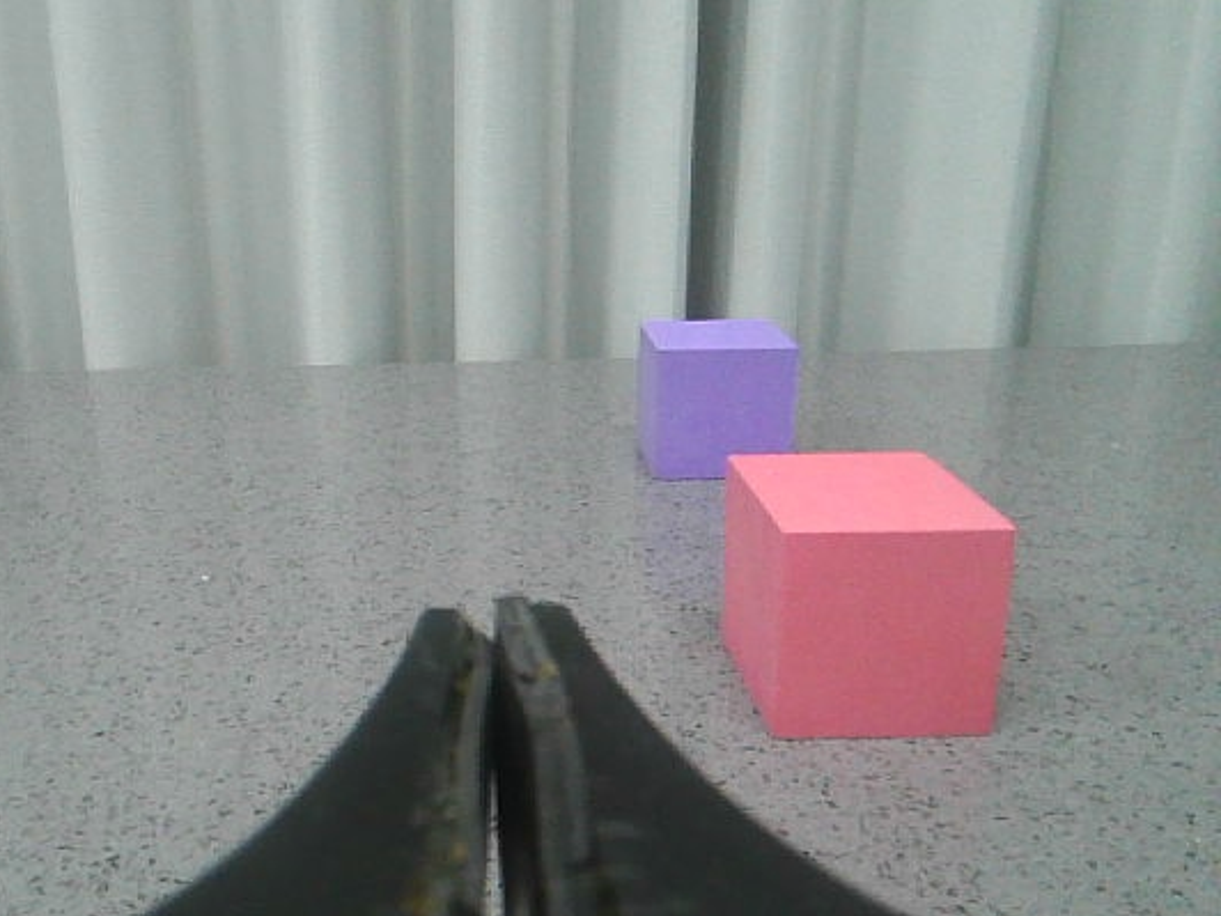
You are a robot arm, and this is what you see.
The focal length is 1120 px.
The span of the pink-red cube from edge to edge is 8cm.
